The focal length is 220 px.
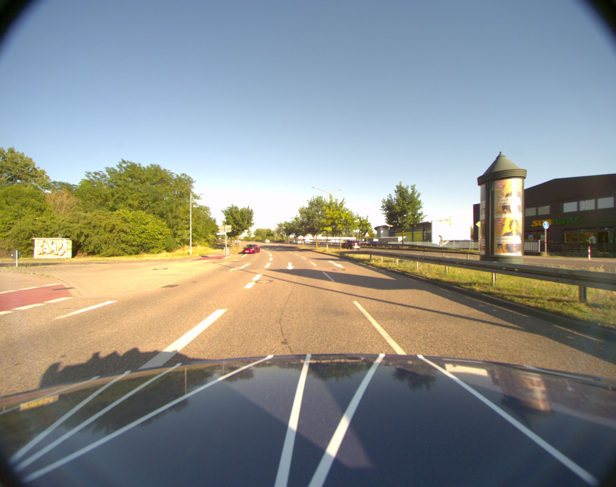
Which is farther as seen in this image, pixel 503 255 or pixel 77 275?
pixel 77 275

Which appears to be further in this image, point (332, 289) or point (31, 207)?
point (31, 207)

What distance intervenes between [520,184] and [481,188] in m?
1.40

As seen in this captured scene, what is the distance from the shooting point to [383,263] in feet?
47.1

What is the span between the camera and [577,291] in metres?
4.08

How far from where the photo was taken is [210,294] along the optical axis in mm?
7541

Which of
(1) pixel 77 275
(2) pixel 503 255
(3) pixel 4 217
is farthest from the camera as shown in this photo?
(3) pixel 4 217

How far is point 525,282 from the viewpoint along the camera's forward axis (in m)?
5.07

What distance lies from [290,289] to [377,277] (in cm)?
443

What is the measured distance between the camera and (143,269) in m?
14.7

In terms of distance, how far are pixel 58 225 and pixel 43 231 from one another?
2.41m

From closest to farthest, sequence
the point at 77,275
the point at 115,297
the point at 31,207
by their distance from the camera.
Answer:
the point at 115,297
the point at 77,275
the point at 31,207

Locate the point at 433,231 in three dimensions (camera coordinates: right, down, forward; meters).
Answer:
(26.01, -3.09, 45.18)

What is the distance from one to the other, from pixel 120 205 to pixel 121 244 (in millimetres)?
15085

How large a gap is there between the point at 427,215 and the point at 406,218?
107 inches

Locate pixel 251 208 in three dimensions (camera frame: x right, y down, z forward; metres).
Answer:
(-10.21, -6.53, 38.03)

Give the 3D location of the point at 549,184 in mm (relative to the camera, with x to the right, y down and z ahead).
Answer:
(27539, -7066, 24838)

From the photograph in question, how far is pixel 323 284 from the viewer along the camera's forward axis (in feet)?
29.3

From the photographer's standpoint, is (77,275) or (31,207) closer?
(77,275)

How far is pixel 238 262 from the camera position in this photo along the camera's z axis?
63.2ft

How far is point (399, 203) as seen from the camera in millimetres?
31422

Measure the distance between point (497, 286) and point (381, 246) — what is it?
32.1 m

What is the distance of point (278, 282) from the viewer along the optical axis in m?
9.47
